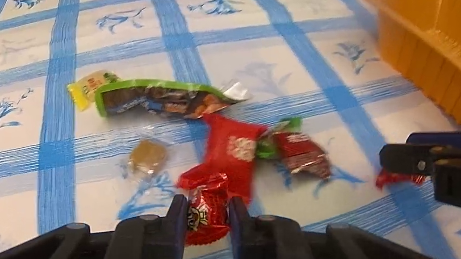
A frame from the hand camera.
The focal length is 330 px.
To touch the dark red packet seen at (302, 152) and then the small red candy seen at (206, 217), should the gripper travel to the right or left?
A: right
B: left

B

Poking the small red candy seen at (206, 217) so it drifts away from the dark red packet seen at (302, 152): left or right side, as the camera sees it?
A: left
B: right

B

